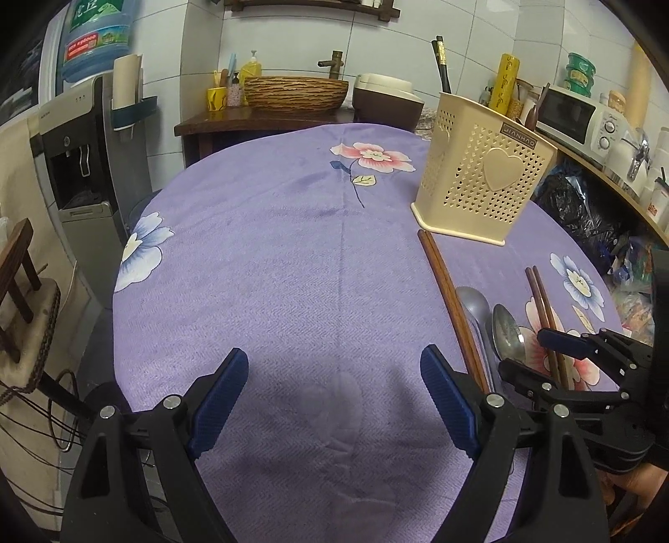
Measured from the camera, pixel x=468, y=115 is 0.174 m away.
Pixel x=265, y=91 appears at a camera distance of 0.622 m.
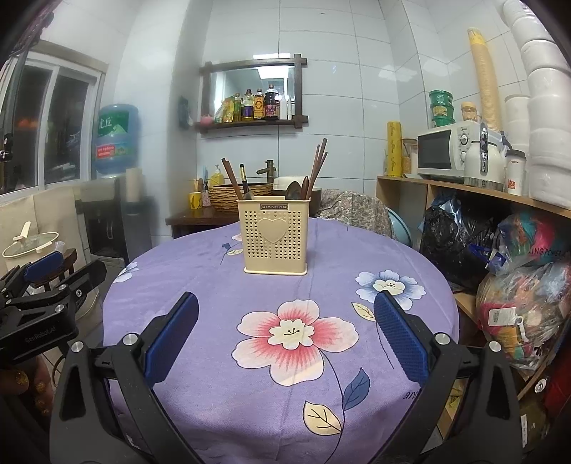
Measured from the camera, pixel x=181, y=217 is 1.064 m away.
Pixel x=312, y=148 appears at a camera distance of 1.385 m.
